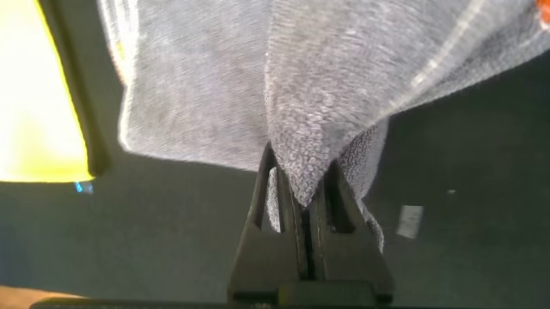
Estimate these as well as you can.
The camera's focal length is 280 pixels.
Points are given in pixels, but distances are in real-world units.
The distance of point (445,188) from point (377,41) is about 134 millimetres.
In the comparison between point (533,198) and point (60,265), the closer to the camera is point (533,198).
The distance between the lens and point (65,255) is 344 millimetres.
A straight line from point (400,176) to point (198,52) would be 174 millimetres long.
